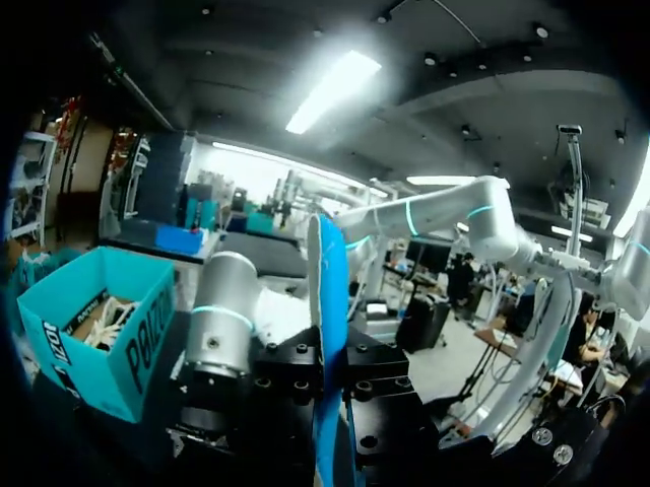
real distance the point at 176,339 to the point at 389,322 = 1.97 m.
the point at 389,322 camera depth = 2.03 m.
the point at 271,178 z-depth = 4.91 m.
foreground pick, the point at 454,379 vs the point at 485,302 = The point at 454,379.
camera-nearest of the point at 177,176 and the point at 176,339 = The point at 176,339.
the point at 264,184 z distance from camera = 4.87 m.
